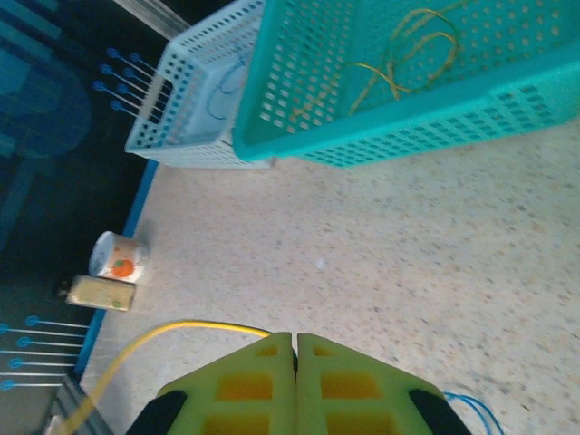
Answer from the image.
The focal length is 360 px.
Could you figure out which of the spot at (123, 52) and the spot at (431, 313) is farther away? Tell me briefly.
My answer is the spot at (123, 52).

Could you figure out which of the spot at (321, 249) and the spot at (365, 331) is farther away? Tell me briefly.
My answer is the spot at (321, 249).

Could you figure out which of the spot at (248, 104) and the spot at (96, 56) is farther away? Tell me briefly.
My answer is the spot at (96, 56).

